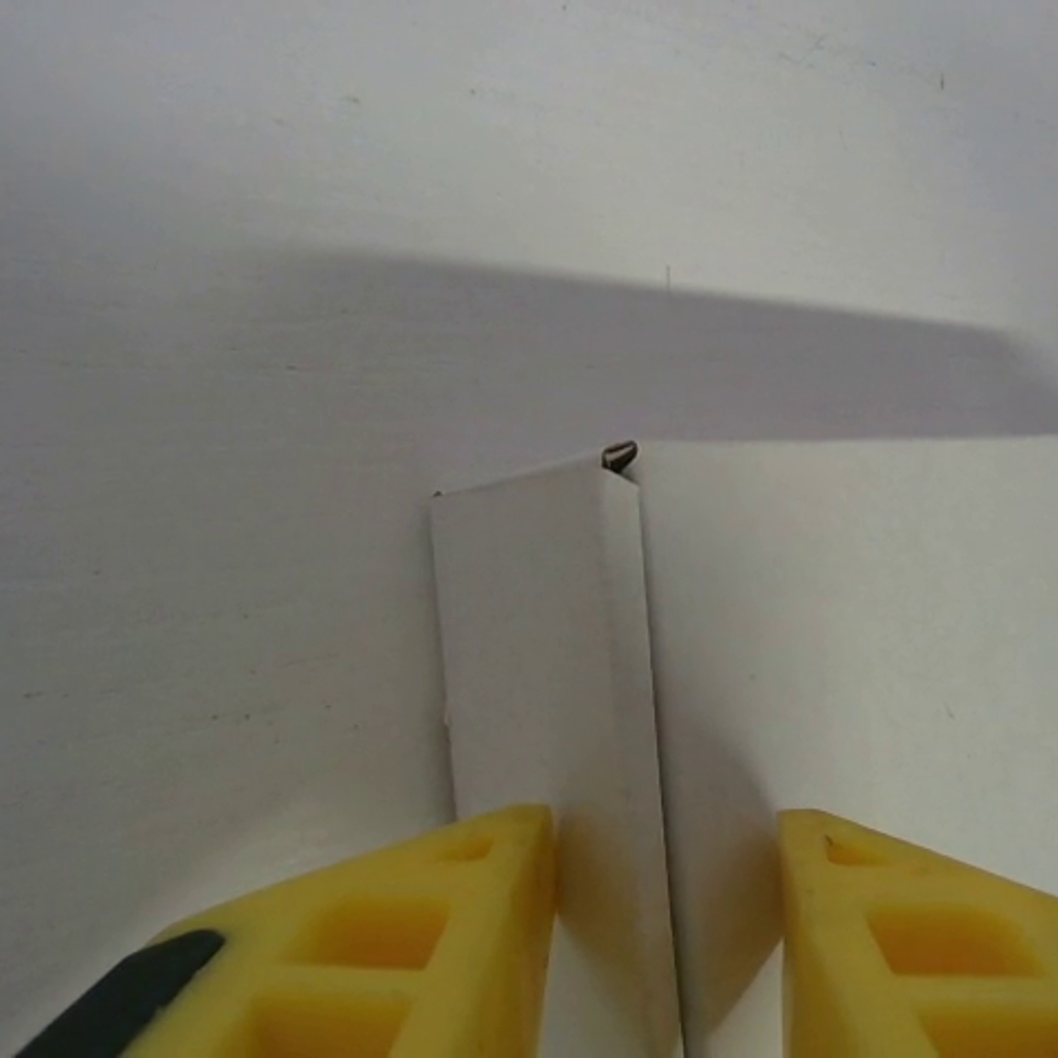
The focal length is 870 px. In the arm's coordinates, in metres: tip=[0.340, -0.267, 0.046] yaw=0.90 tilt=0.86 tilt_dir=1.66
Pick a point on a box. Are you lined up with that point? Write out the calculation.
Box: at (942, 644)
Going straight down, the gripper lands at: (662, 849)
Gap right in the picture ≈ 0.046 m
Gap up in the picture ≈ 0.021 m
Picture right, in the arm's axes = (cos(yaw), sin(yaw)) = (cos(0.90), sin(0.90)) = (0.622, 0.783)
Picture up, in the arm's axes = (-sin(yaw), cos(yaw)) = (-0.783, 0.622)
Move = gap right × picture right + gap up × picture up = 0.046 × (0.622, 0.783) + 0.021 × (-0.783, 0.622) = (0.012, 0.049) m
Target = tip + move = (0.340, -0.267) + (0.012, 0.049) = (0.352, -0.218) m
Distance to move = √(0.012² + 0.049²) = 0.050 m
Lined up (within 0.02 m)? 0.050 ≥ 0.02, so no
